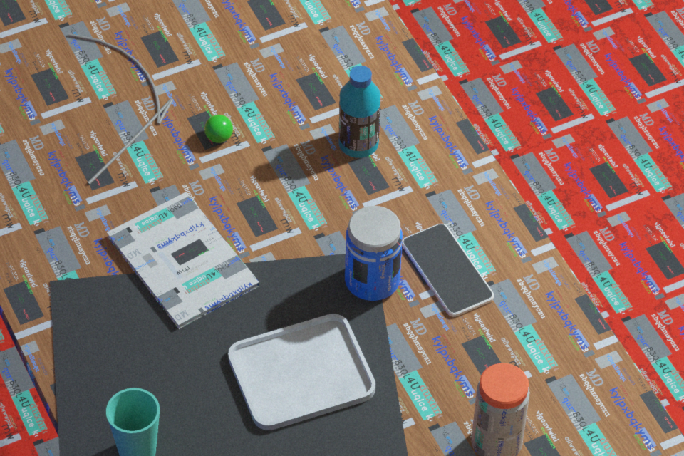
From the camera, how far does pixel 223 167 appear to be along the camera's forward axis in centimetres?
310.9

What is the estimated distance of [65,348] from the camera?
9.567 feet

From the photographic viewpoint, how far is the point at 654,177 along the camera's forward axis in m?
4.30

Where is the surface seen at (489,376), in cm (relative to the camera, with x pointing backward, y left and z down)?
(-273.4, -18.1, 18.2)

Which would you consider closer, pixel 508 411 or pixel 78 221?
pixel 508 411

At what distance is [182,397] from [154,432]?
4.78 inches

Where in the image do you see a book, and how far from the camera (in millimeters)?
(182, 260), 2994 millimeters

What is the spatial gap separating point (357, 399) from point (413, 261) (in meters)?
0.24

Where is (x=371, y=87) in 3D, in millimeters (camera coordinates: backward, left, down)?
(-3038, -40, -191)

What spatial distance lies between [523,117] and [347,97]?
139.4cm

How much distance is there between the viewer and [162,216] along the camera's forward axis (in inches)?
119.62

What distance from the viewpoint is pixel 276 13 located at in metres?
3.29

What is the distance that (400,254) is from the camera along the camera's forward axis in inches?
115.24

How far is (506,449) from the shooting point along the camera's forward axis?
9.155ft

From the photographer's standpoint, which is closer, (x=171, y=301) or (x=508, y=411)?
(x=508, y=411)

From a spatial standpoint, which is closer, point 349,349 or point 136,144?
point 349,349

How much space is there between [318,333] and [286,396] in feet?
0.35

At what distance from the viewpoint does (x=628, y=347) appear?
159.77 inches
